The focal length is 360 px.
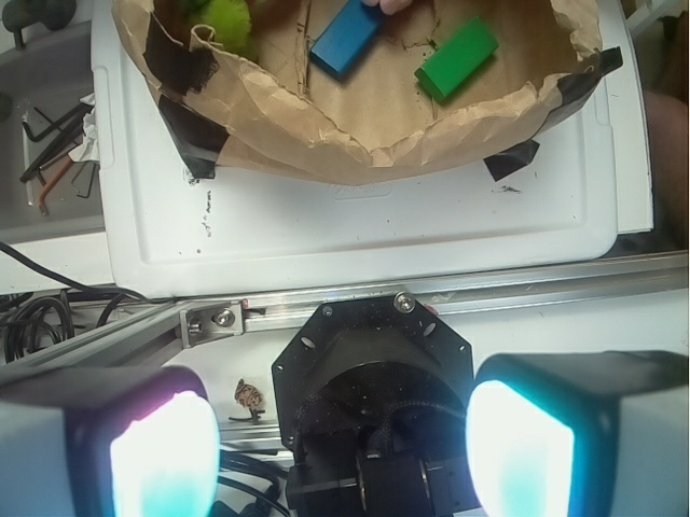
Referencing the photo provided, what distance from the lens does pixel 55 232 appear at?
0.319 m

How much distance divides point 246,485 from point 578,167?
0.407 meters

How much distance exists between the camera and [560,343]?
0.981 ft

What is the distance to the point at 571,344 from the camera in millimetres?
298

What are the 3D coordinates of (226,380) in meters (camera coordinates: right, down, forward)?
(-0.096, 0.111, 0.334)

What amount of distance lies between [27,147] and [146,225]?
0.237 meters

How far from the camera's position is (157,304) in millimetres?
304

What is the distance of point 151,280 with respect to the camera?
0.973ft

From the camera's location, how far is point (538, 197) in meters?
0.282

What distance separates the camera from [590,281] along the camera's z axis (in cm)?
28.1

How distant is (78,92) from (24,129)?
0.300 feet

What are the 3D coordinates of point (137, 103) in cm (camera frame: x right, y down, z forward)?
(-16.1, -13.5, 29.0)

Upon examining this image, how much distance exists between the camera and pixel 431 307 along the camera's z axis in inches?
11.06

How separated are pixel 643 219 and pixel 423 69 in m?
0.227

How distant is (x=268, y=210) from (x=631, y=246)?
0.306 metres

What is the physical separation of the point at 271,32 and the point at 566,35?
206 mm

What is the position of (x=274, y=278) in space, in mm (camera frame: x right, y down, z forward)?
(-44, 13, 292)

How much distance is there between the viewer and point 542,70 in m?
0.247
